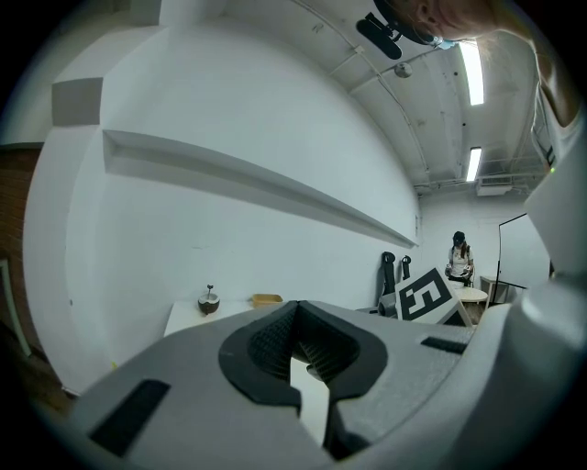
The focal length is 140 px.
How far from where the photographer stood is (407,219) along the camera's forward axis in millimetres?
2319

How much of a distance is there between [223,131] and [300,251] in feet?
2.828

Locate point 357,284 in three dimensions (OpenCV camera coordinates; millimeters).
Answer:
(707, 564, 1421)

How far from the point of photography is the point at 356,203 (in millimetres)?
1166

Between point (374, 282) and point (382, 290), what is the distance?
1.448 ft

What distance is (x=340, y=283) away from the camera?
4.112 ft

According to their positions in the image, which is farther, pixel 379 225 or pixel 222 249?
pixel 379 225

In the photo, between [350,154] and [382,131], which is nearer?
[350,154]

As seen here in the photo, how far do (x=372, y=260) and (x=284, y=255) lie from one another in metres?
1.306

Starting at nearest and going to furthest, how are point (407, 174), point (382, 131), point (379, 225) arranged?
point (379, 225)
point (382, 131)
point (407, 174)

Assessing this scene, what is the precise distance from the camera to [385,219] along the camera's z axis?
1.578m

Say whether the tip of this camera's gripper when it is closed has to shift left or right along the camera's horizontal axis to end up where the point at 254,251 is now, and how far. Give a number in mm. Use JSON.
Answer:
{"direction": "left", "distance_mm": 240}

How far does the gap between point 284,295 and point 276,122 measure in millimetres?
1131

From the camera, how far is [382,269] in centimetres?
181.7

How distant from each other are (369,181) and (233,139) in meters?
1.363

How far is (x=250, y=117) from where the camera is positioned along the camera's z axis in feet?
2.068

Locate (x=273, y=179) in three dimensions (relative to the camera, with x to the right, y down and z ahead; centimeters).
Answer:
(-12.1, -32.7, 79.8)

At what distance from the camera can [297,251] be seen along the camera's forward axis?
96.6 centimetres

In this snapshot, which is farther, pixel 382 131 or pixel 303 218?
pixel 382 131

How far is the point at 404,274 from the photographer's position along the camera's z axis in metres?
2.331

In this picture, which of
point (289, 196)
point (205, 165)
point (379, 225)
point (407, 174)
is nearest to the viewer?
point (205, 165)

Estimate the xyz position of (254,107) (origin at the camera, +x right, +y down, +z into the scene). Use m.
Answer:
(-0.234, -0.748, 0.638)

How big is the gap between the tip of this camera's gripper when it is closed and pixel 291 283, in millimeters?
877

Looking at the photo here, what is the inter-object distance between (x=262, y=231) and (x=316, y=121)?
969 millimetres

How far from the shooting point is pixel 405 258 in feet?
7.860

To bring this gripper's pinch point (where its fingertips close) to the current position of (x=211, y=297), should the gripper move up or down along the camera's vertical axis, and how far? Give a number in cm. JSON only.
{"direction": "down", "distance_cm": 25.1}

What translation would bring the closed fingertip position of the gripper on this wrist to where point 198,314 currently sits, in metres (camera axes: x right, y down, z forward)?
(-0.435, 0.309, 0.388)
